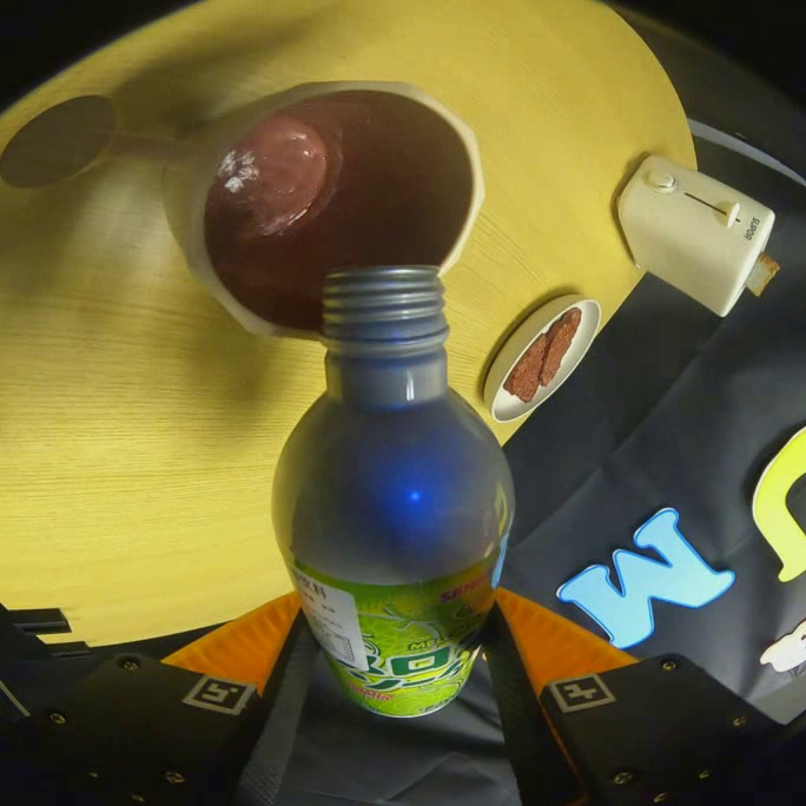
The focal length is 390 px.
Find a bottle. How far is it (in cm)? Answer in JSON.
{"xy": [394, 519], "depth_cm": 7.7}
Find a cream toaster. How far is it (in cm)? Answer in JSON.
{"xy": [694, 233], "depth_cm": 24.7}
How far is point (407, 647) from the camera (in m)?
0.096
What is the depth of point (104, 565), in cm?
25.2
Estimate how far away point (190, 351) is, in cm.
19.8
